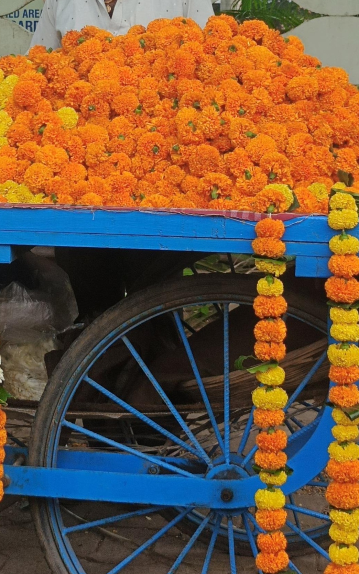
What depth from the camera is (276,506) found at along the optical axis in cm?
210

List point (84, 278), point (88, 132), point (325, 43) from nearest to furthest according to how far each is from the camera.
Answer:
point (88, 132) → point (84, 278) → point (325, 43)

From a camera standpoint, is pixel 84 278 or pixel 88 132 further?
pixel 84 278

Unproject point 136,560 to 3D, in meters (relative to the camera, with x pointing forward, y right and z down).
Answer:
(2.74, -0.12, 0.75)

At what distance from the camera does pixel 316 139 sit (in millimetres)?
2257

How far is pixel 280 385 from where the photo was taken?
214cm

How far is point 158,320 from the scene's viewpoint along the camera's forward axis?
2540mm

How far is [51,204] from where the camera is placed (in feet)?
6.80

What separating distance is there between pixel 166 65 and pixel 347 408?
0.92 meters

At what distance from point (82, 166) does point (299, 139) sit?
502 millimetres

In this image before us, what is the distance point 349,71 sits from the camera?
185 inches

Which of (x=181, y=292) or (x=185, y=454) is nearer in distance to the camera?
(x=181, y=292)

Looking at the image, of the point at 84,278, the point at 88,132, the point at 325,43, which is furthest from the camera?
the point at 325,43

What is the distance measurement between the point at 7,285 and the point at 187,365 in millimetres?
494

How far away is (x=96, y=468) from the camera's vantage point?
7.81 ft

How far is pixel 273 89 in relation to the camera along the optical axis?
2268 mm

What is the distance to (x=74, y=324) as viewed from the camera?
98.7 inches

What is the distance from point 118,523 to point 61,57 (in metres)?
1.42

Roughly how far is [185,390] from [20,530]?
786mm

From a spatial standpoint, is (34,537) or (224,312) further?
(34,537)

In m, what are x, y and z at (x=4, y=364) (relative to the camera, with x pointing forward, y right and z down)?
(2.39, -0.44, 0.19)

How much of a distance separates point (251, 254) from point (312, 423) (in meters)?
0.56

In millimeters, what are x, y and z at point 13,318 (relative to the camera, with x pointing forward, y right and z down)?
(2355, -411, 79)
